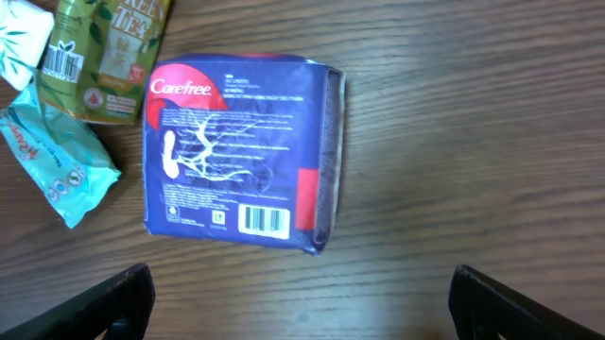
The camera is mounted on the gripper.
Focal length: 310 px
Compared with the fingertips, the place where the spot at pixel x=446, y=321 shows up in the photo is lower.
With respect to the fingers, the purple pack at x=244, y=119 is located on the left.
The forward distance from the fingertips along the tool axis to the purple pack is 4 inches.
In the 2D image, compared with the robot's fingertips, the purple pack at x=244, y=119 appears higher.
